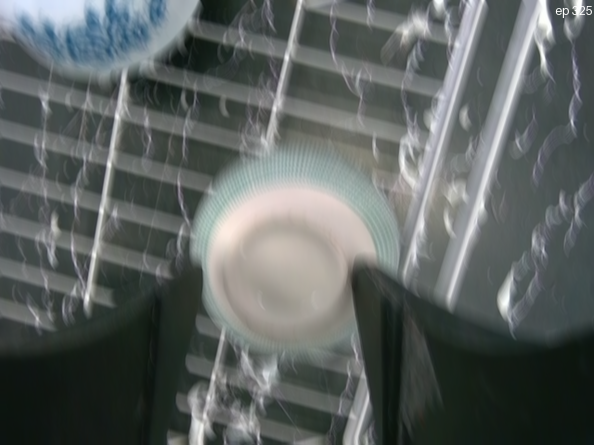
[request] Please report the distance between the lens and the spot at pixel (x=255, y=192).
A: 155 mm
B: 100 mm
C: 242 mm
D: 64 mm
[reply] A
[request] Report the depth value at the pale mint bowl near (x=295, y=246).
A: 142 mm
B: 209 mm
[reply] A
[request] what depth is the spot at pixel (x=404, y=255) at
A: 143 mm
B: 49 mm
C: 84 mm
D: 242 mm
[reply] D
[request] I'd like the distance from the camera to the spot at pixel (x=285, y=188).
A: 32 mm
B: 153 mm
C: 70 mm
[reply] B
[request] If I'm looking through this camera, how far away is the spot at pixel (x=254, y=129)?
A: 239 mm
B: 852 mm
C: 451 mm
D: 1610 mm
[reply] A
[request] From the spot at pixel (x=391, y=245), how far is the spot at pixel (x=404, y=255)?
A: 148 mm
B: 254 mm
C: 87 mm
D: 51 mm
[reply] C
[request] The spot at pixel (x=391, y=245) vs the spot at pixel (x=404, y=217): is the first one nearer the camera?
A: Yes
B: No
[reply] A
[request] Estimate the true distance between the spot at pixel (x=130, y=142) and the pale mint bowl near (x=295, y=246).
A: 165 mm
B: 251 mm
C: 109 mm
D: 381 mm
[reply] A
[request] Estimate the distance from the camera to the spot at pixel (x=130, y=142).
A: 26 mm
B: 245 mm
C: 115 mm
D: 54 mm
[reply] B
